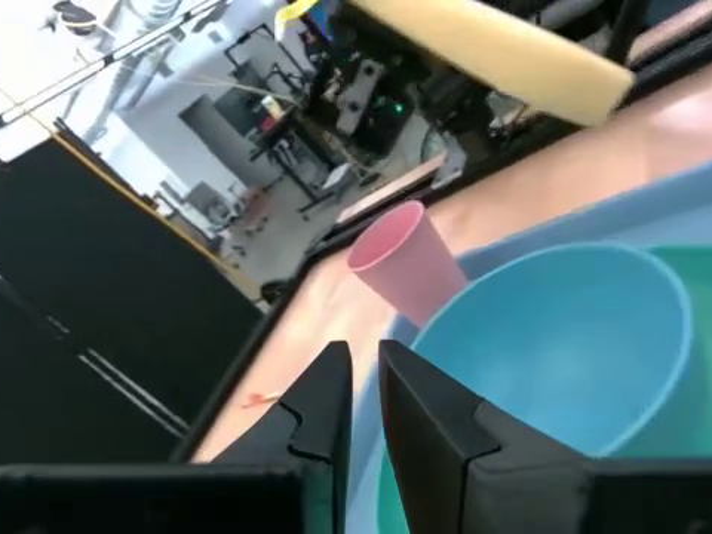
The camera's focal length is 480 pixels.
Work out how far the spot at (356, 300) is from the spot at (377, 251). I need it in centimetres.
21 cm.
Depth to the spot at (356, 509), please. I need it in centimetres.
35 cm.
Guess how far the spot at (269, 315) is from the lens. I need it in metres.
0.81 m.
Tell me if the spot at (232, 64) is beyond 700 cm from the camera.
No.
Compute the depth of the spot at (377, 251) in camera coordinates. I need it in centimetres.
45 cm.
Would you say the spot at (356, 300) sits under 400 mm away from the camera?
No.
